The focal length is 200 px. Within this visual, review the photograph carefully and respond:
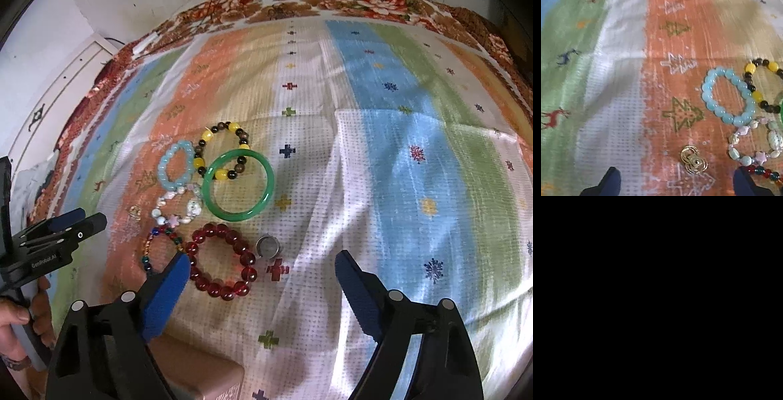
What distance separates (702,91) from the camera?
8.15 inches

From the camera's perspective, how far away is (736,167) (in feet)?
0.534

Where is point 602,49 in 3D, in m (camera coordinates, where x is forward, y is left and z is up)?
(0.238, 0.077, 0.064)

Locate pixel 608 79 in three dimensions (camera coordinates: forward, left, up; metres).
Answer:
(0.211, 0.059, 0.021)

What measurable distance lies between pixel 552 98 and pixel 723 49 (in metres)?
0.218

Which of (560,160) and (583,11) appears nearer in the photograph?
(560,160)

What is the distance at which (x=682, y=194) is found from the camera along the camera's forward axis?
14.9cm

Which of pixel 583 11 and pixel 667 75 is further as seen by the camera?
pixel 583 11

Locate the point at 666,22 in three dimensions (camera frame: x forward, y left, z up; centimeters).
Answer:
(27.1, -0.5, 11.1)

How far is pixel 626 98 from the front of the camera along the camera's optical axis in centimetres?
19.9

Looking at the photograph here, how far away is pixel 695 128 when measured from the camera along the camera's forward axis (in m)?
0.184

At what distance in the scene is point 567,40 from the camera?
0.249m

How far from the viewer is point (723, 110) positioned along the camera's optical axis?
0.195 meters

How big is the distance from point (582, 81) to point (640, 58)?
0.073 metres

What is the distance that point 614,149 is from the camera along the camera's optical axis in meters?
0.169

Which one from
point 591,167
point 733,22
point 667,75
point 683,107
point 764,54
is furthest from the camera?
point 733,22

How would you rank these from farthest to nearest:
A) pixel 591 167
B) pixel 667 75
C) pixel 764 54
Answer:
pixel 764 54, pixel 667 75, pixel 591 167

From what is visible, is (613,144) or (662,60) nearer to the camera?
(613,144)

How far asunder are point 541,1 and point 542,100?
11.13 inches

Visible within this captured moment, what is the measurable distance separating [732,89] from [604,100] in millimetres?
139

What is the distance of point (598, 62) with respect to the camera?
0.740 ft

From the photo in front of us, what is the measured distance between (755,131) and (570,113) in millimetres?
194

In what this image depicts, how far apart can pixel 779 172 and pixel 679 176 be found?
0.338 ft
